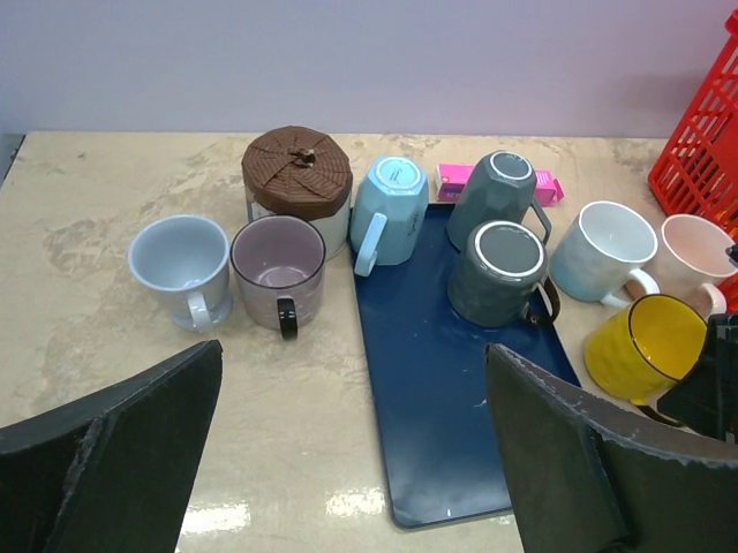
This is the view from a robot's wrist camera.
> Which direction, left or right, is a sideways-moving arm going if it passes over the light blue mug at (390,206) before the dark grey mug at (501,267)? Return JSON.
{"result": "right"}
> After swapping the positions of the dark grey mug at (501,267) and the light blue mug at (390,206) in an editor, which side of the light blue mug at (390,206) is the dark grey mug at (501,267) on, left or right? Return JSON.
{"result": "left"}
